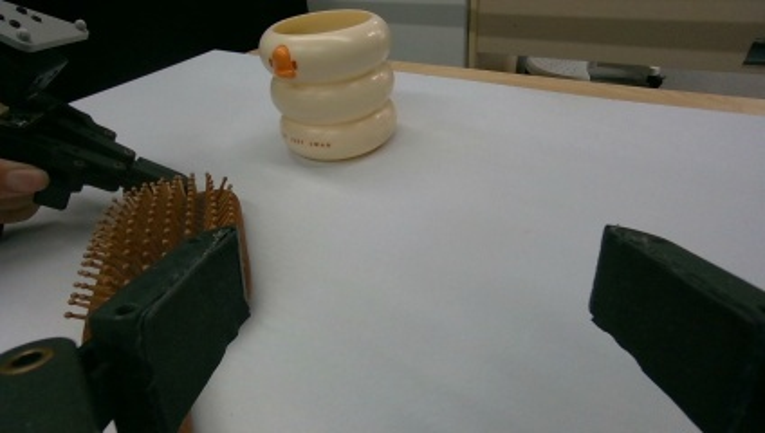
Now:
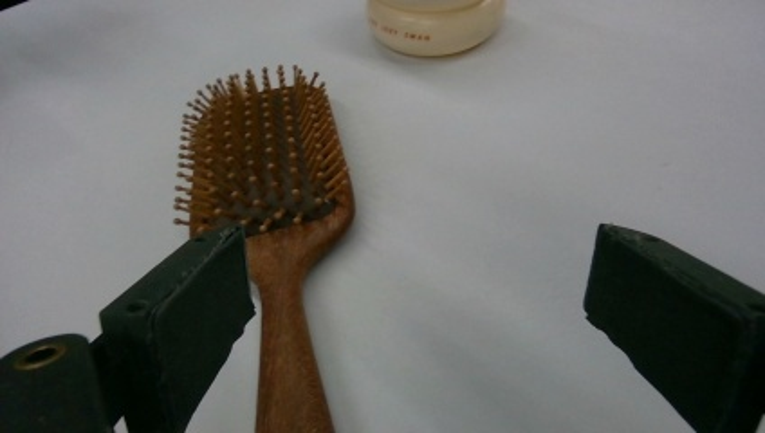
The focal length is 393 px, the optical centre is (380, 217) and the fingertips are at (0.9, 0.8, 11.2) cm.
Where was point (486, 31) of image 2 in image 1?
[381, 137]
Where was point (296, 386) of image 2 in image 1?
out of view
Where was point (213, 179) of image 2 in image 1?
[110, 271]
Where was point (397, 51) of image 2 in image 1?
[308, 158]
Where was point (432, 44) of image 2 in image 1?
[334, 149]
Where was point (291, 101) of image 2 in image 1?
[195, 201]
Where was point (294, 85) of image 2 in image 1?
[205, 189]
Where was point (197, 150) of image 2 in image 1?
[100, 248]
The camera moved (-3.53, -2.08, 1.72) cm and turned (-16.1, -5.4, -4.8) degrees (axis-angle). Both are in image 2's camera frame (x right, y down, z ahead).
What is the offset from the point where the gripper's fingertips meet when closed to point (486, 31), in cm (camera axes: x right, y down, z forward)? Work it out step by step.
Same point in image 1: (381, 137)
Lens distortion: small
With the camera's turn undone = (381, 137) rotated by (16.1, 5.4, 4.8) degrees = (433, 13)
Shift in x = 433 - 486 = -53 px
Pixels from centre = 433 - 380 = 53 px
Depth = (focal length * move right - pixels from centre * move ahead) / shift = (393 * (-3.53) - 53 * 1.72) / (-53) = (-1387.29 - 91.16) / (-53) = -1478.45 / (-53) = 27.9 cm
Right of the camera = (x - centre x) * depth / focal length = (486 - 380) * 27.9 / 393 = 7.5 cm
Down from the camera = (y - centre y) * depth / focal length = (31 - 217) * 27.9 / 393 = -13.2 cm
From the fingertips = (right, down, depth) - fingertips = (7.5, -13.2, 27.9) - (0.9, 0.8, 11.2) = (6.6, -14.0, 16.7) cm
Is that point where the fingertips would close? no
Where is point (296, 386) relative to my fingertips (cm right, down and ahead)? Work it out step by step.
Same point in image 1: out of view, so can't triangulate
Estimated depth ≈ 14.1 cm
Right of the camera = (x - centre x) * depth / focal length = (296 - 380) * 14.1 / 393 = -3.0 cm
Down from the camera = (y - centre y) * depth / focal length = (386 - 217) * 14.1 / 393 = 6.1 cm
From the fingertips = (right, down, depth) - fingertips = (-3.0, 6.1, 14.1) - (0.9, 0.8, 11.2) = (-3.9, 5.3, 2.9) cm
Is that point where the fingertips would close? no
